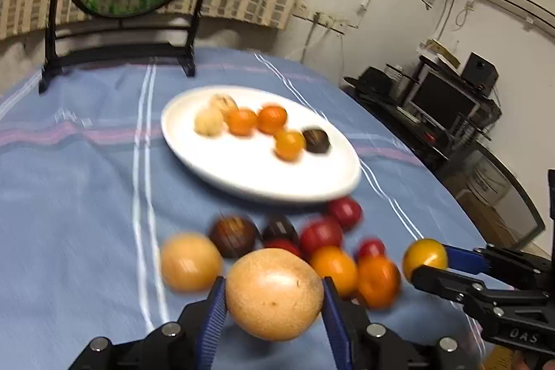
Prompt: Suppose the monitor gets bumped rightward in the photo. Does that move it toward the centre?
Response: no

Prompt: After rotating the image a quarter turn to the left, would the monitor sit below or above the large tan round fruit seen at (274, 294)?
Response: above

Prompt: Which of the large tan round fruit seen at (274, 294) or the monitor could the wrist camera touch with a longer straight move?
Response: the monitor

